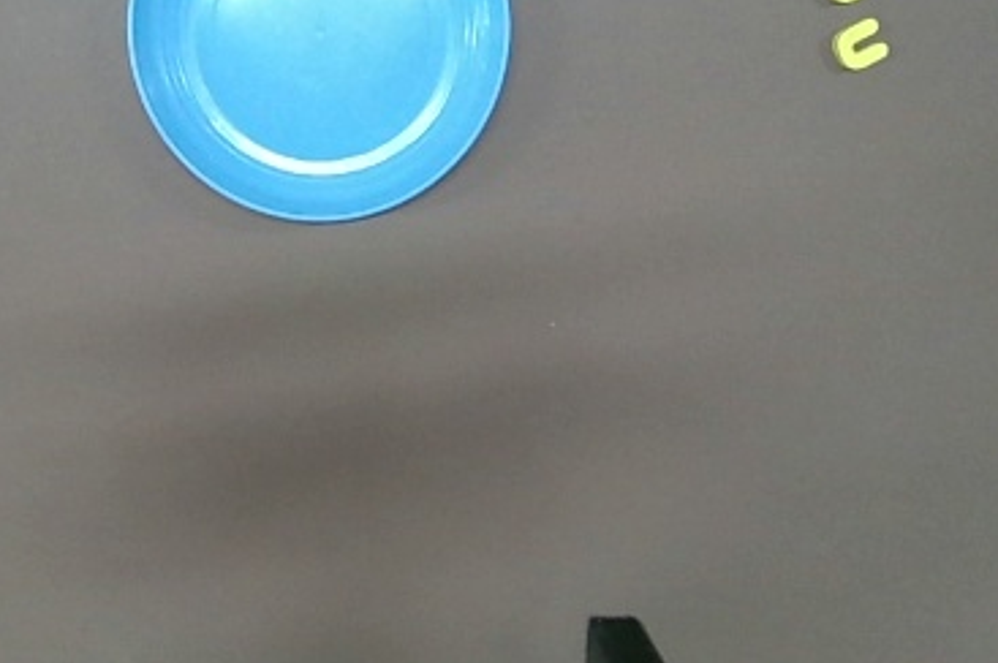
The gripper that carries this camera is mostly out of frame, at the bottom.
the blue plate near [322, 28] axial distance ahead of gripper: 0.411 m
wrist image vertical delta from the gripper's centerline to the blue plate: up: 0.141 m
